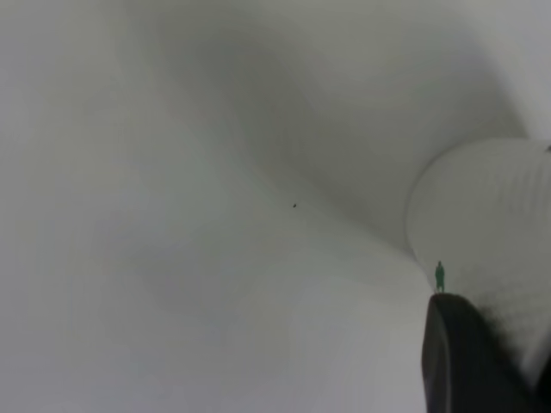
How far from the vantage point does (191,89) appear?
212 millimetres

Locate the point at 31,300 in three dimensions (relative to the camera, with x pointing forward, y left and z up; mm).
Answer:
(235, 110, -39)

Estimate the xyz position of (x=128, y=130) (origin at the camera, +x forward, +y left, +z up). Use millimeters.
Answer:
(216, 62, 34)

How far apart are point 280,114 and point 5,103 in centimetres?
10.9

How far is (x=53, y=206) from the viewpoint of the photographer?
0.223m

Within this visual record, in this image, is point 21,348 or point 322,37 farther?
point 21,348

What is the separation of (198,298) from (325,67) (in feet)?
0.377

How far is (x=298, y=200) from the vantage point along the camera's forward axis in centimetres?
22.8

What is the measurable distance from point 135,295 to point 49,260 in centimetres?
3.9

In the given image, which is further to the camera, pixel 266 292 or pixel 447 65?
pixel 266 292

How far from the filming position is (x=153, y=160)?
8.65 inches

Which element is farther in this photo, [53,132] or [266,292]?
[266,292]

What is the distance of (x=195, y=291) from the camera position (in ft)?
0.779

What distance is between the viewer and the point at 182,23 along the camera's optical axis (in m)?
0.205

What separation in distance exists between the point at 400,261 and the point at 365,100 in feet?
0.244

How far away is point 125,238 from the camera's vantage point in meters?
0.229

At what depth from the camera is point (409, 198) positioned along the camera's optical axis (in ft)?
0.753

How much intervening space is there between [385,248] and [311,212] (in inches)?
1.48

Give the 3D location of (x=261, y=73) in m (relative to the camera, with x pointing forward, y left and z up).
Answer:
(0.212, 0.008, 0.056)

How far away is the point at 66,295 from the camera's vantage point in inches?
9.25
